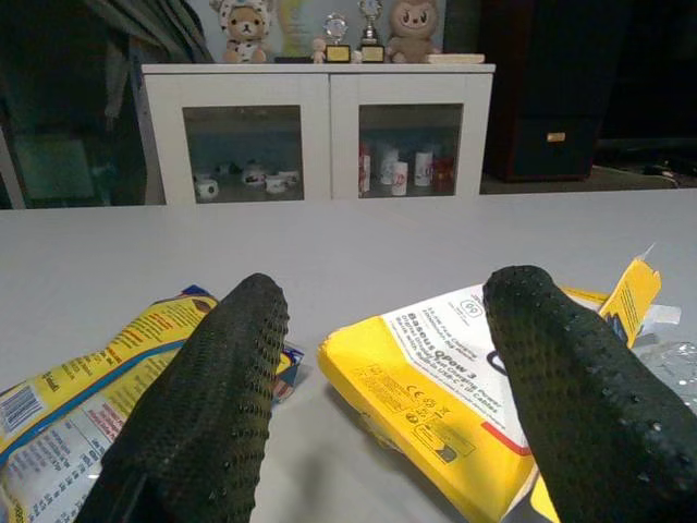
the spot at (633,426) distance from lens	5.7 centimeters.
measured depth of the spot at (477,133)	102.6 centimeters.
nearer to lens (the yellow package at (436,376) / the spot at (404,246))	The yellow package at (436,376).
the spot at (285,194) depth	107.2 centimeters.
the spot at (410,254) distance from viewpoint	43.2 centimeters.
